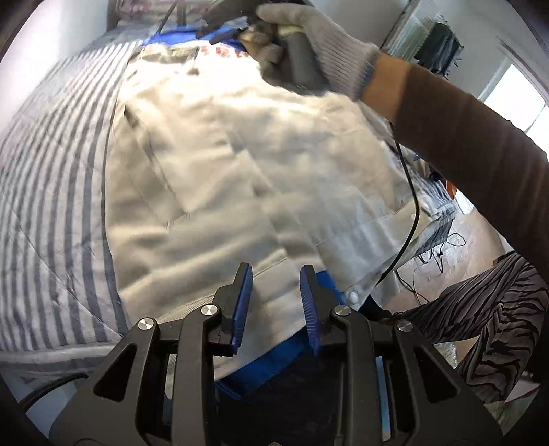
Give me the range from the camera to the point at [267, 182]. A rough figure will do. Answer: 21 cm.
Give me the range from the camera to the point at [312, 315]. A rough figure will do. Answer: 8 cm.
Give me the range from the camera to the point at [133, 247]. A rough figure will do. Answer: 12 cm.
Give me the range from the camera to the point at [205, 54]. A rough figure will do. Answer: 35 cm.
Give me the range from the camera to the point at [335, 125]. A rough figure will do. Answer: 34 cm.
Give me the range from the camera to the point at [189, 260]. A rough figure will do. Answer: 13 cm.
